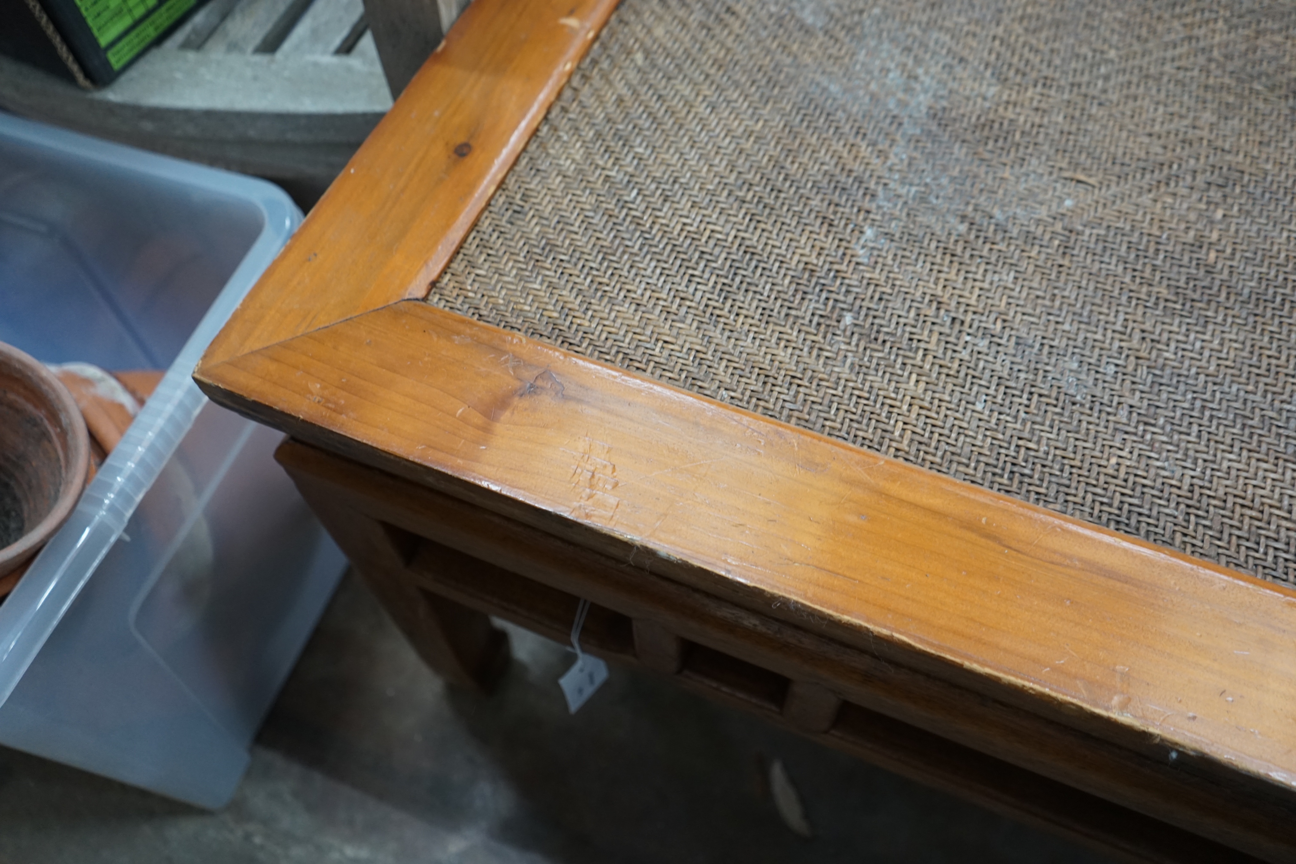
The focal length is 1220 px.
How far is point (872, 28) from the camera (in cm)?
71.0
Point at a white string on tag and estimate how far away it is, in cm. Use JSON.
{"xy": [582, 667], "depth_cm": 75.6}
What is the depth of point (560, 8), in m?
0.699
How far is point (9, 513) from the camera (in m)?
0.762
